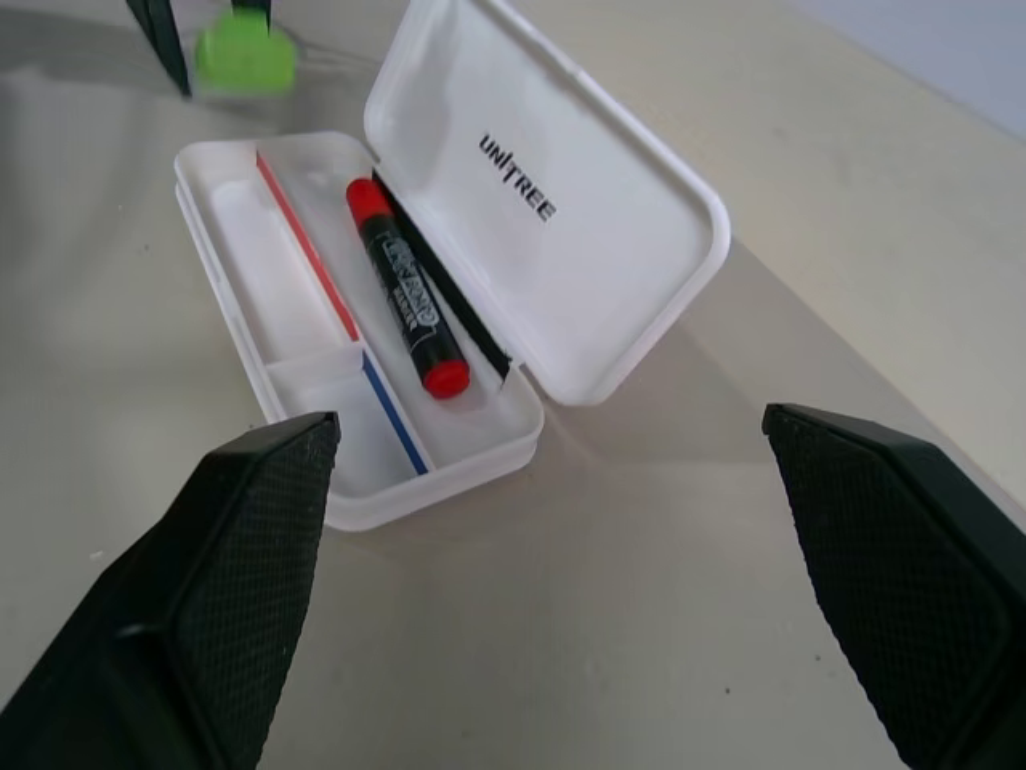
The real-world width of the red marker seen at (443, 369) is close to 17 mm.
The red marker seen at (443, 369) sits 228 mm from the camera.
